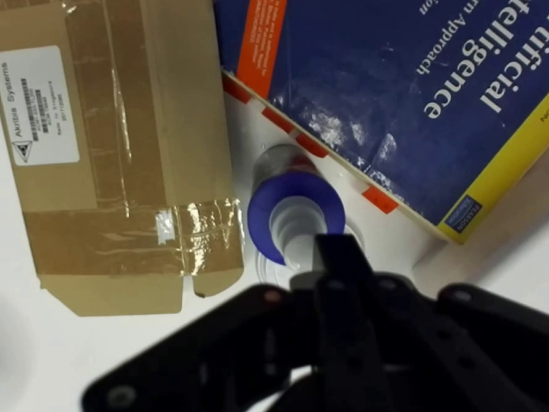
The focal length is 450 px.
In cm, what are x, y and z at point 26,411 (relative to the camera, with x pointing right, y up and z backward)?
(-23.2, -19.2, -41.0)

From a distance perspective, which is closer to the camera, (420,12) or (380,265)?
(420,12)

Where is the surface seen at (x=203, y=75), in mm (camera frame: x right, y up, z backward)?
(-46, 84, -291)

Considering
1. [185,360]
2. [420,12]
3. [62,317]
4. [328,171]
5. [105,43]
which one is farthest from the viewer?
[62,317]

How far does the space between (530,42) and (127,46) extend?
26.3 cm

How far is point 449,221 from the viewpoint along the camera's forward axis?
0.335m

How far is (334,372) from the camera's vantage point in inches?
3.36

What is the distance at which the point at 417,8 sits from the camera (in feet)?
0.996

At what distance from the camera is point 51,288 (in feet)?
1.080

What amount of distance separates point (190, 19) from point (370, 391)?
260mm

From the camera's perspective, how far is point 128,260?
31.7cm

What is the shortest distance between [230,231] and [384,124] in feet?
0.429

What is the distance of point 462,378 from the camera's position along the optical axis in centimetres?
8.5

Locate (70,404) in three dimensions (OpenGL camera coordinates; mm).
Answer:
(-190, -185, -410)

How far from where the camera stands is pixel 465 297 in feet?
0.397

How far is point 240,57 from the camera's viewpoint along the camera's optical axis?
30.4 centimetres

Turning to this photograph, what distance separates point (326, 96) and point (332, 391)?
26.1cm

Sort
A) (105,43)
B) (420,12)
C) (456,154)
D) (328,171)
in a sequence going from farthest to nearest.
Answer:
(328,171)
(456,154)
(420,12)
(105,43)

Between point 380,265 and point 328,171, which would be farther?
point 380,265

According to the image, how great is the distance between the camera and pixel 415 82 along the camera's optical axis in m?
0.315

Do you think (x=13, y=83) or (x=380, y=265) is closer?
(x=13, y=83)

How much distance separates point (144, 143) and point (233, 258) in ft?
0.329

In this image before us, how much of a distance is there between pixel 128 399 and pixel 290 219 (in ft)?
0.432
